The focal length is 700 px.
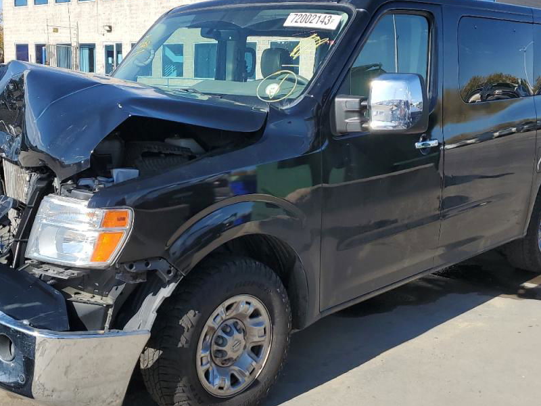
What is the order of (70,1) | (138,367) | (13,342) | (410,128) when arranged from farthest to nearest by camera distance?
(70,1)
(410,128)
(138,367)
(13,342)

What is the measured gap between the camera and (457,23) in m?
4.72

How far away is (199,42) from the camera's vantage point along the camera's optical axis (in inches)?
180

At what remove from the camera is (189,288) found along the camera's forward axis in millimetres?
3140

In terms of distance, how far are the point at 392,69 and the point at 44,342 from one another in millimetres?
2603

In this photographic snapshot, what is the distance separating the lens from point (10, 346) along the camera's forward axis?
276 cm

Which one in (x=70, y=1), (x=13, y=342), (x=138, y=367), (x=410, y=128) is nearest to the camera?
(x=13, y=342)

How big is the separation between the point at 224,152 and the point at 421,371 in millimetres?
1939

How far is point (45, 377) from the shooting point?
2.73 m

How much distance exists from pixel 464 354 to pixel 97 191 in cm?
276

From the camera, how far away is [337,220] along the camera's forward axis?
3832 millimetres

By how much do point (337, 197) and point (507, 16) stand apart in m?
2.42

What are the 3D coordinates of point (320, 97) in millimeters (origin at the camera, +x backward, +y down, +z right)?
(-3722, -556, 263)

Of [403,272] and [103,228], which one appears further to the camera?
[403,272]

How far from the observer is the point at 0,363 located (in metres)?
2.79

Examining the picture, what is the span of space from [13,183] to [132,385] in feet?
4.26

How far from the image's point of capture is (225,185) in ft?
10.5

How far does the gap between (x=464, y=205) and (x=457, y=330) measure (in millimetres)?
883

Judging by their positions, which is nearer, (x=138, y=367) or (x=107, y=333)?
(x=107, y=333)

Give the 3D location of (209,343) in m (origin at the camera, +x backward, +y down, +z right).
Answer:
(-3.26, 0.66, -0.29)

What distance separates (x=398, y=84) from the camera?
3.61 meters

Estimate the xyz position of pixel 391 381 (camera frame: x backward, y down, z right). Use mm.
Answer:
(-4110, 1039, 706)
